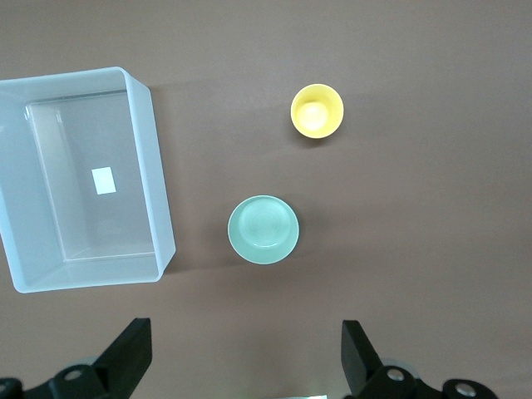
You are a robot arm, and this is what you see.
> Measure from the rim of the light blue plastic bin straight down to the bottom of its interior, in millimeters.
approx. 115mm
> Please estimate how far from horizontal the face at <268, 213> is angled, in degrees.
approx. 1°
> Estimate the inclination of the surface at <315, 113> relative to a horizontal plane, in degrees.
approx. 4°
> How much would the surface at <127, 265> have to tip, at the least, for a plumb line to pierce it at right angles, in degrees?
approx. 86°
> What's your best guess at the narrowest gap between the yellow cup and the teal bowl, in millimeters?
approx. 118mm
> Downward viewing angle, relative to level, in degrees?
approx. 78°
